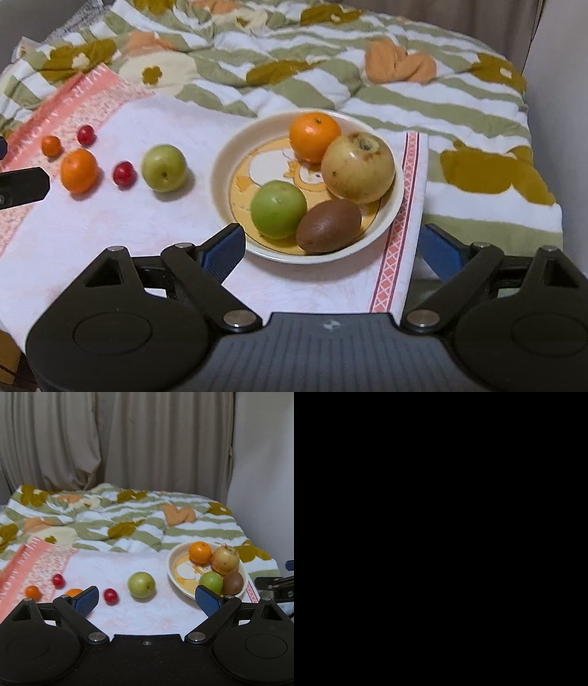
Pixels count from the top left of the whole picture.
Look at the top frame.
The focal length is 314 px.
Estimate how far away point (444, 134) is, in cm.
66.5
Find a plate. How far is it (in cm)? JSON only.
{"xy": [225, 164], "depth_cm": 33.1}
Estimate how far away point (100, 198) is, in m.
0.308
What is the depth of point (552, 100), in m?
0.826
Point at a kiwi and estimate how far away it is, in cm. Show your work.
Position in the image: (328, 226)
Edges: (296, 234), (362, 218)
Apparent size = √((362 − 296)² + (234 − 218)²) = 68 px
Physical size ≈ 5.8 cm
Depth = focal length × physical size ÷ apparent size = 314 × 5.8 ÷ 68 = 26.8 cm
